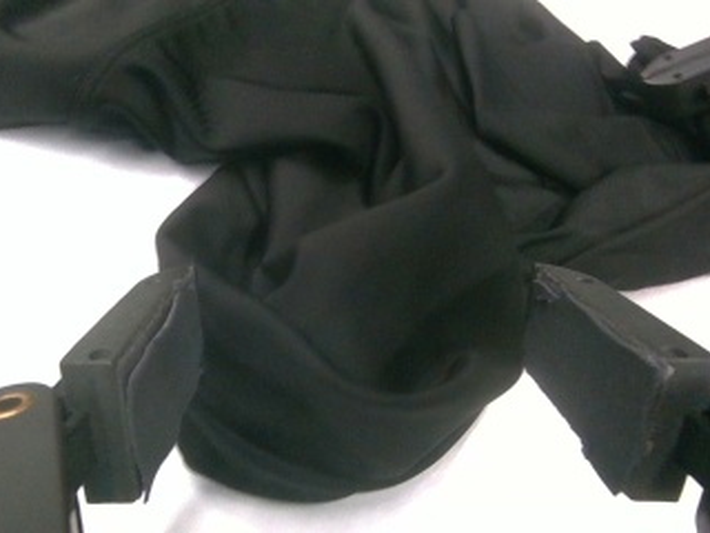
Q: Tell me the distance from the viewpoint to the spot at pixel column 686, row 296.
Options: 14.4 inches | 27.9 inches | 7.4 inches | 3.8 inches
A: 7.4 inches
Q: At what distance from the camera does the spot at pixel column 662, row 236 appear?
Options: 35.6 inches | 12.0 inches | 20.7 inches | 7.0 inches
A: 7.0 inches
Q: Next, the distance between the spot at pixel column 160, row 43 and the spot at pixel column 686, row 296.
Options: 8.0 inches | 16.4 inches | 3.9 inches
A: 8.0 inches
